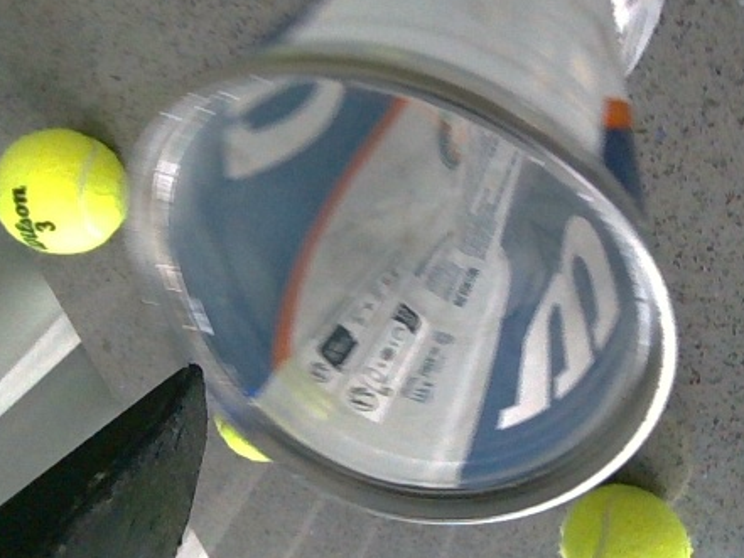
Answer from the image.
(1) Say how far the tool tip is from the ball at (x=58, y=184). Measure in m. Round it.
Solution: 0.32 m
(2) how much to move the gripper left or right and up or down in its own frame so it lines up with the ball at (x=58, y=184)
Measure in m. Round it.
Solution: 0.19 m to the left, then 0.07 m down
